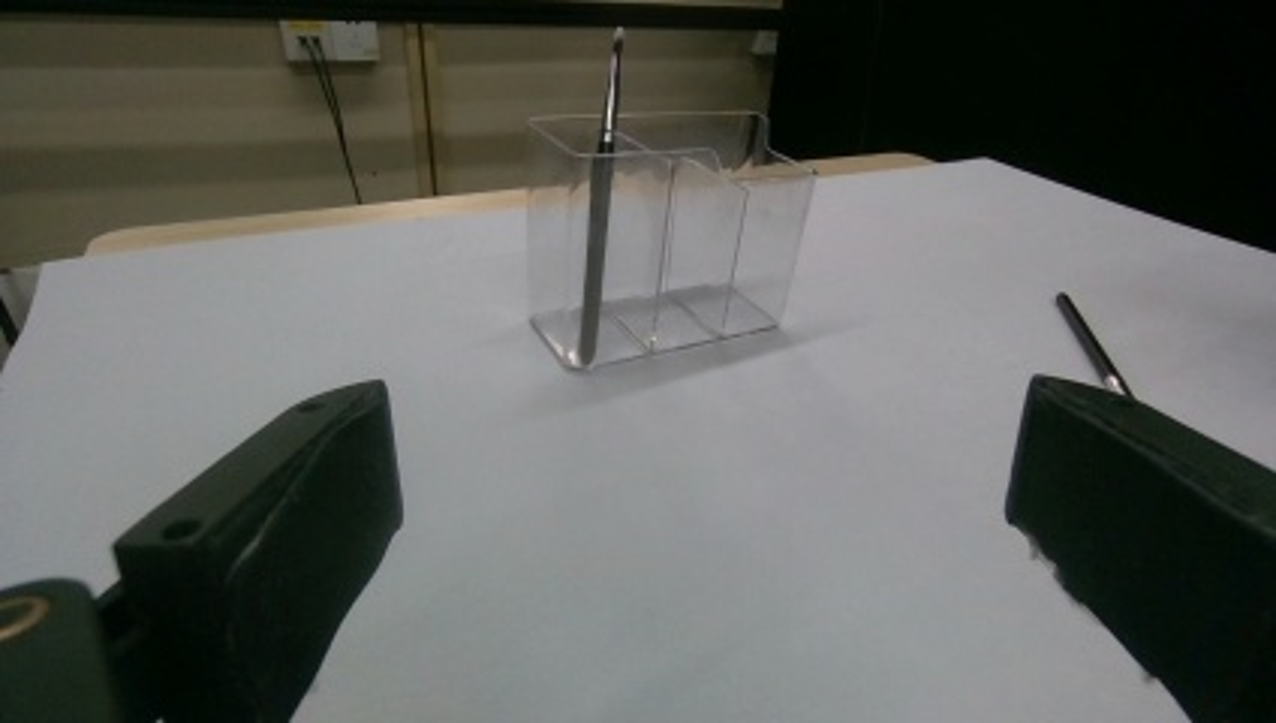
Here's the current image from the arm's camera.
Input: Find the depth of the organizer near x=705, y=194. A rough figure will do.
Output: Approximately 28 cm.
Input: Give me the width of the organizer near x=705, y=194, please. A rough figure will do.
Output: Approximately 13 cm.
